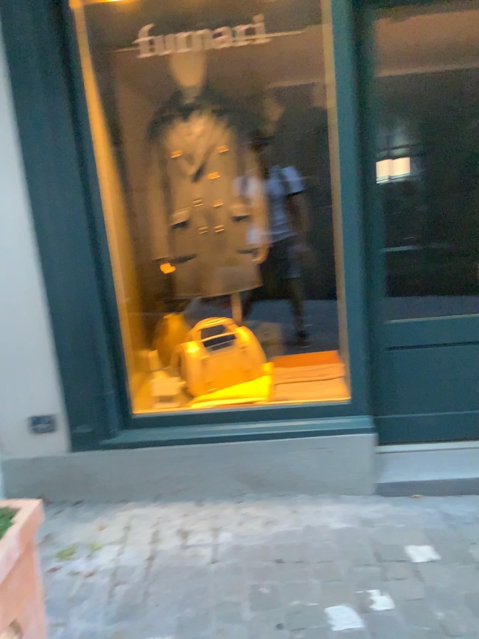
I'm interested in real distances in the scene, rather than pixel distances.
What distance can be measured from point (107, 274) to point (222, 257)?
2.04 ft

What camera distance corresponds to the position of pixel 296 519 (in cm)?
204

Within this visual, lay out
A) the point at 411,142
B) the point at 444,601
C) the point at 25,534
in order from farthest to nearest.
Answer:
the point at 411,142 → the point at 444,601 → the point at 25,534

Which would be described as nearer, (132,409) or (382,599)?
(382,599)

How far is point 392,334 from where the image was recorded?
7.73ft

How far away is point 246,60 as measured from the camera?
329 centimetres

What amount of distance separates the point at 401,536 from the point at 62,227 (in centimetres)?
173

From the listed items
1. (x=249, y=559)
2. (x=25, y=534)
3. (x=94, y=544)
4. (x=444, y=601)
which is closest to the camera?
(x=25, y=534)

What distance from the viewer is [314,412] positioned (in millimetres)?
2268

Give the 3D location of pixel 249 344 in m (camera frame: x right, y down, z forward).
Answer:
(0.05, 0.16, 2.62)

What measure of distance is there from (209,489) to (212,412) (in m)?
0.32

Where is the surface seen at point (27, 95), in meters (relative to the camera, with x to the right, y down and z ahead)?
(-0.79, -0.81, 1.97)

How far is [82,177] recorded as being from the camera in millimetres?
2064

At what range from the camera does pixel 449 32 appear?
3.03m

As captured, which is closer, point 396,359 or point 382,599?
point 382,599

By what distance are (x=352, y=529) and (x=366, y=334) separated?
2.72 ft

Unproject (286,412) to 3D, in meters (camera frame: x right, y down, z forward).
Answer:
(0.21, 0.43, 2.26)

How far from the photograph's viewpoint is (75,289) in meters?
2.16

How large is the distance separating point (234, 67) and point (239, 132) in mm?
1019

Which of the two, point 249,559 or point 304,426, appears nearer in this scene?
point 249,559

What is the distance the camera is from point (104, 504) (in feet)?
7.39

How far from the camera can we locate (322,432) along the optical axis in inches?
85.7

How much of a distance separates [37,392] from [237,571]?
1.07m
